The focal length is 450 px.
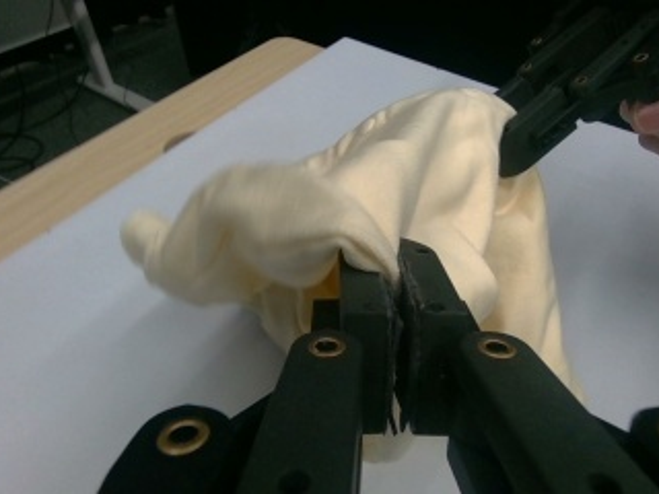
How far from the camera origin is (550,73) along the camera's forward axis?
220mm

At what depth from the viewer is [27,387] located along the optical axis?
25.3 centimetres

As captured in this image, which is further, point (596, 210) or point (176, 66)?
point (176, 66)

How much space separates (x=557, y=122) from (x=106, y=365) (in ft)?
0.888

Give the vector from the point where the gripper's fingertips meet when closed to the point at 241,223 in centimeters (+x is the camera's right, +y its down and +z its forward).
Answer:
(-3.9, -1.4, 1.9)

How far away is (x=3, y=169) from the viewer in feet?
4.548

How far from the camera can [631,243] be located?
1.089 feet

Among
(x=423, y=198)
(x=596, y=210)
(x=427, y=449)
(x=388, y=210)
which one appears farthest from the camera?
(x=596, y=210)

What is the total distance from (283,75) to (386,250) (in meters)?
0.474

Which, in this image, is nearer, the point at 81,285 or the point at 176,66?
the point at 81,285

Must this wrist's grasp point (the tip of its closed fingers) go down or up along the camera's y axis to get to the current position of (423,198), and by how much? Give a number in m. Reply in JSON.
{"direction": "up", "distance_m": 0.025}

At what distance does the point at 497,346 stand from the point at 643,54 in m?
0.176

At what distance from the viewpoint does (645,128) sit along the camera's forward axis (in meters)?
0.202

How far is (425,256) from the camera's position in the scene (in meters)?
0.105

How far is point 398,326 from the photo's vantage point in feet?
0.294

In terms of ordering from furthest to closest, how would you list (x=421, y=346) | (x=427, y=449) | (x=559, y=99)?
(x=427, y=449) → (x=559, y=99) → (x=421, y=346)

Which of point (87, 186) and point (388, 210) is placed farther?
point (87, 186)

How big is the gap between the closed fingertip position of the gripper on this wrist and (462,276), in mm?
42

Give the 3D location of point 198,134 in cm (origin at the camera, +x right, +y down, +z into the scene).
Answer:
(-11.8, -10.2, 40.9)

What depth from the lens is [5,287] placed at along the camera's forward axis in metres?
0.298

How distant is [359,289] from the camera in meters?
0.090

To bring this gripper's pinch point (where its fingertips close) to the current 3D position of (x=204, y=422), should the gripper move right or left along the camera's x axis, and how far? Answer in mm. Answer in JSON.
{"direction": "left", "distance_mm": 30}

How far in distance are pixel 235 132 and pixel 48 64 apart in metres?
1.805

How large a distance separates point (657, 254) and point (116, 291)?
0.388 m

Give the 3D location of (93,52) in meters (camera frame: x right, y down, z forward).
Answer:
(-0.803, -0.664, 1.541)

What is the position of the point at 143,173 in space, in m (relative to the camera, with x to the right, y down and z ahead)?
(-0.154, -0.061, 0.375)

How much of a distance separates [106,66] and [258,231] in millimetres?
1783
